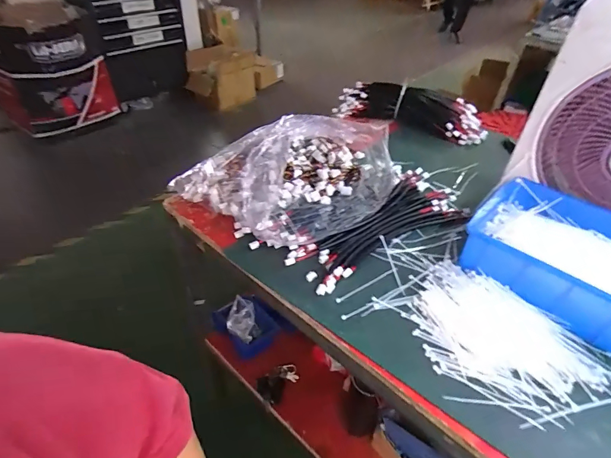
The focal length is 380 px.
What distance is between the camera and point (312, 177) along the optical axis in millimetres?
688

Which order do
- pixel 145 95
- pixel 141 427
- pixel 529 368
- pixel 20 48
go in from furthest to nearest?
1. pixel 145 95
2. pixel 20 48
3. pixel 529 368
4. pixel 141 427

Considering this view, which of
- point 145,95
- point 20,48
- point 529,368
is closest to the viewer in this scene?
point 529,368

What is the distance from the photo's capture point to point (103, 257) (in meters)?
1.57

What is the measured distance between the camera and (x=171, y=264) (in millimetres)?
1484

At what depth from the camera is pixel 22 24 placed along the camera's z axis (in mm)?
1769

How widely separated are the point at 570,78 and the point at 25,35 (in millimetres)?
2186

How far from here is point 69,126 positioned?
2.25 m

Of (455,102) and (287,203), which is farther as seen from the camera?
(455,102)

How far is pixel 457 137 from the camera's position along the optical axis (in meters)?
0.91

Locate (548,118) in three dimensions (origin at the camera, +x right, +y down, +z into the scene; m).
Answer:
(0.389, -0.177, 0.609)

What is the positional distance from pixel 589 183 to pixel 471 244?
0.23 metres

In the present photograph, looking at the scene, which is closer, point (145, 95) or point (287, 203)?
point (287, 203)

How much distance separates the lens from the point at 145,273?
4.940 feet

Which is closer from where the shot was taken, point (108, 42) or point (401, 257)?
point (401, 257)

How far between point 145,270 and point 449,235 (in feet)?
4.06

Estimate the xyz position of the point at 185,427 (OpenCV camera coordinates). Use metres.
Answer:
(-0.126, 0.208, 0.398)

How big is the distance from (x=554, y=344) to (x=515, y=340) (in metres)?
0.05

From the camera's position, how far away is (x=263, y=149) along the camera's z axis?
0.61 metres

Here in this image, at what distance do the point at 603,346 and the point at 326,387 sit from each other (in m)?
0.55

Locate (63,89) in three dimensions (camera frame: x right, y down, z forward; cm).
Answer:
(-130.1, -74.8, 203.9)

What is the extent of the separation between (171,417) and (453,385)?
0.32 meters

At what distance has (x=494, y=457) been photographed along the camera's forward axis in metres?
0.40
